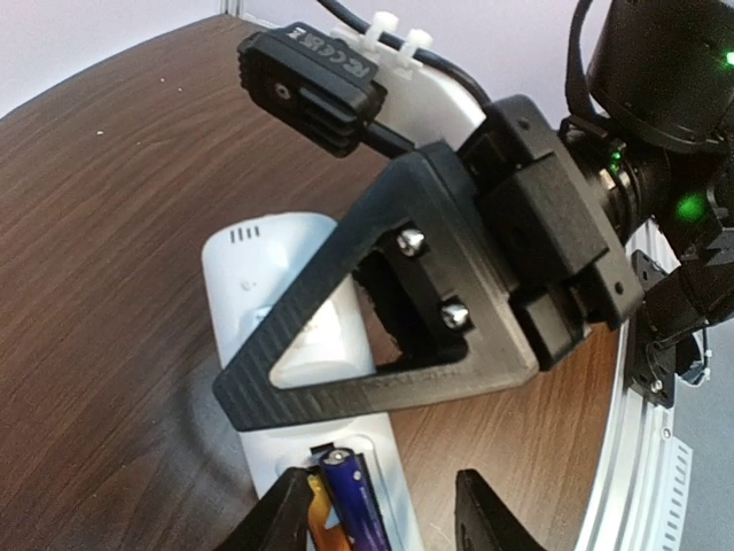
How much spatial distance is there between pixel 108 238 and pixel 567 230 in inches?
11.68

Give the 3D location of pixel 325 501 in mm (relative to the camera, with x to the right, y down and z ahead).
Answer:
(-14, 57, 93)

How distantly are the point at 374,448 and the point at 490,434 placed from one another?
0.551 feet

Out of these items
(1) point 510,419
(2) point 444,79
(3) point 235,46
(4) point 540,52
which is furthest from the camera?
(3) point 235,46

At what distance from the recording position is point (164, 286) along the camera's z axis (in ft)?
0.780

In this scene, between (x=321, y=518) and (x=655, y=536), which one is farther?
(x=655, y=536)

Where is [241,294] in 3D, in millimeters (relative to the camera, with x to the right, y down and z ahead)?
(-37, 2, 101)

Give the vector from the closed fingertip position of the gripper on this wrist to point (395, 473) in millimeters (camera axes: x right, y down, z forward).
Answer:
(4, 2, 12)

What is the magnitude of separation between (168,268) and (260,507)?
22.1 centimetres

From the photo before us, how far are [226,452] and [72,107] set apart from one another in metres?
0.406

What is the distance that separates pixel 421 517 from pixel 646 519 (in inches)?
8.04

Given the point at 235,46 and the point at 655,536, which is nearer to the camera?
the point at 655,536

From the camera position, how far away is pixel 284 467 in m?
0.096

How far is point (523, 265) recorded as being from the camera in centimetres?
8.9

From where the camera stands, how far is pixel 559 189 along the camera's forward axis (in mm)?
80

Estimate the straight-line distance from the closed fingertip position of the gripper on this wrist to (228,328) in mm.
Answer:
59

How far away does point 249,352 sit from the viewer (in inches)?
3.60

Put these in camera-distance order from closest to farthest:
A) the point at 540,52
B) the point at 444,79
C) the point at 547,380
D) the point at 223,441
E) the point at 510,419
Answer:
the point at 444,79
the point at 223,441
the point at 510,419
the point at 547,380
the point at 540,52

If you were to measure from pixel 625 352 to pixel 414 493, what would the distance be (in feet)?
0.818

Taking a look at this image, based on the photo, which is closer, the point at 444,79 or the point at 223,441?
the point at 444,79

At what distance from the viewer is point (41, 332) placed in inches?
7.57

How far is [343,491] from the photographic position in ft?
0.295

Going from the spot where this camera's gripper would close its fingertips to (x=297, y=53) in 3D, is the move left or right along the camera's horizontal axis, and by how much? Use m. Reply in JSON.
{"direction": "left", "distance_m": 0.027}

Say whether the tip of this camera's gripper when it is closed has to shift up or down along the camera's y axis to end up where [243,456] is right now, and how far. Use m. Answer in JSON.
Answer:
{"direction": "down", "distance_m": 0.043}

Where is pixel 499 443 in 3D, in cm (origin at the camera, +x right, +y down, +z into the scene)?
(8.3, 10.6, 23.9)

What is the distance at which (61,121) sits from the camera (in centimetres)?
29.3

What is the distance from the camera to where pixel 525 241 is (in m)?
0.085
